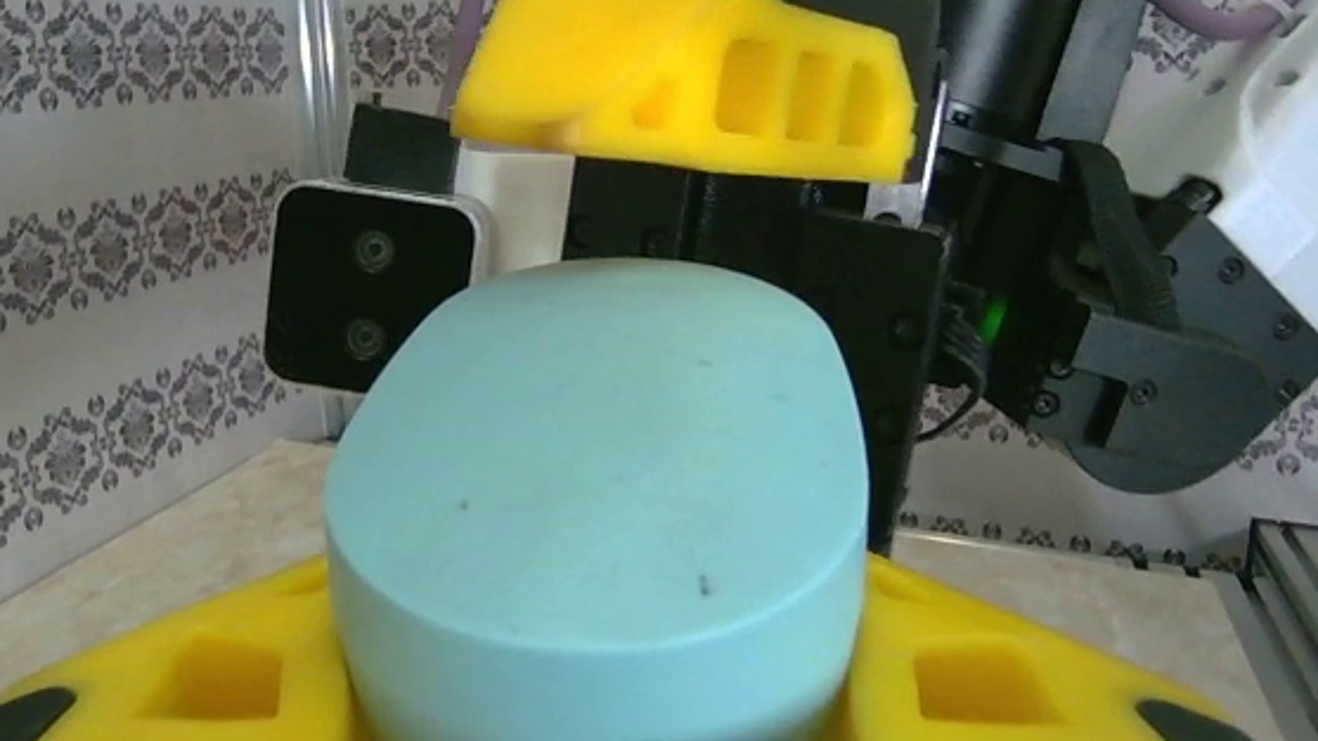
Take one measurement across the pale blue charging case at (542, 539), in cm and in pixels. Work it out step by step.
Physical size ≈ 3.6 cm
Endpoints: (330, 539), (862, 539)
Apparent size = 862 - 330 = 532 px
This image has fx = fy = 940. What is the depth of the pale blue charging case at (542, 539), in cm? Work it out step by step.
Depth = focal length * physical size / apparent size = 940 * 3.6 / 532 = 6.4 cm
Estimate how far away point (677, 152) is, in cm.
9.5
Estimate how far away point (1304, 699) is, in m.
0.481
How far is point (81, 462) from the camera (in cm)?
63.6
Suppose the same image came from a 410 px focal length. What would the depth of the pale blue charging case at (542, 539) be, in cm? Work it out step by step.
Depth = focal length * physical size / apparent size = 410 * 3.6 / 532 = 2.8 cm
